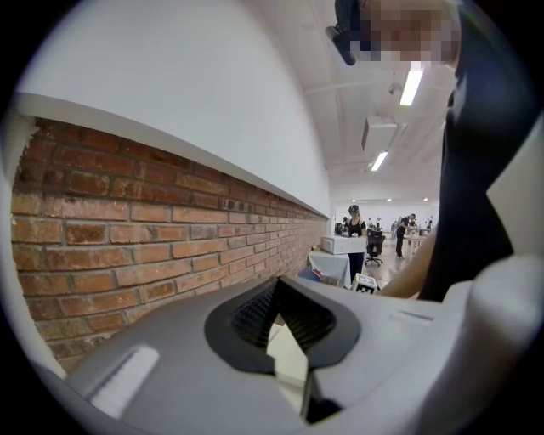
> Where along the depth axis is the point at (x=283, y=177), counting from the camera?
Looks like 715mm.
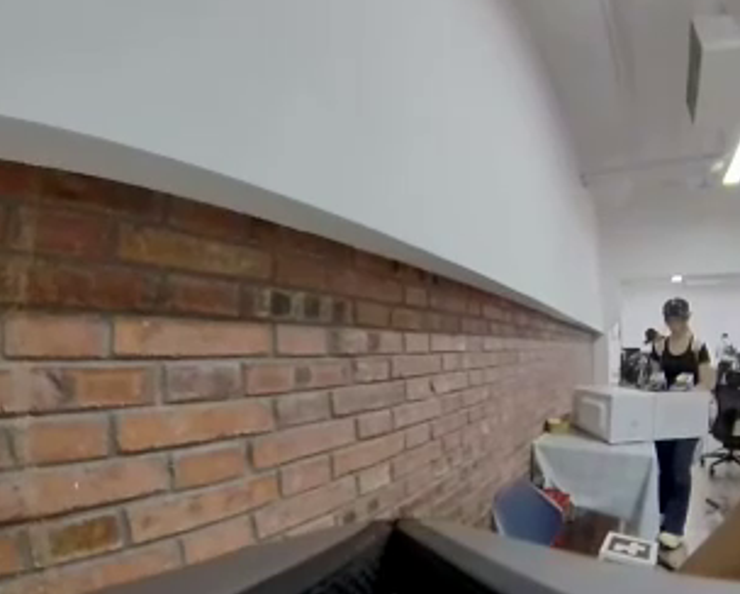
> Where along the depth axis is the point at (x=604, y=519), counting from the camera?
Looks like 1441mm.
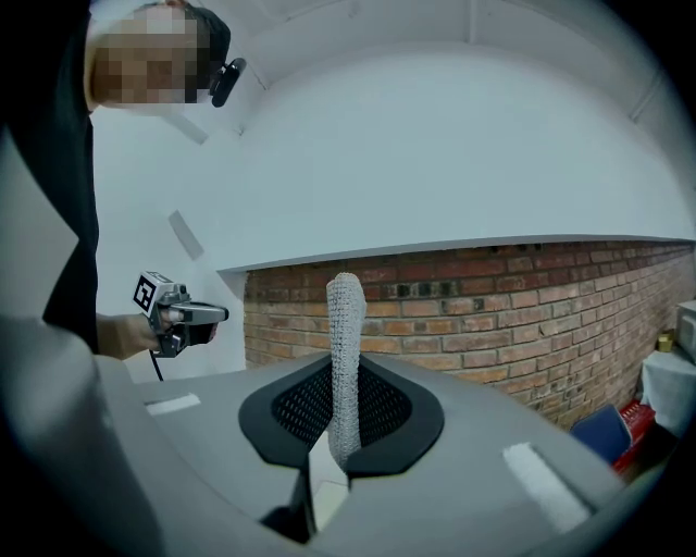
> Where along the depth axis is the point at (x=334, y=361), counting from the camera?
Looks like 80mm.
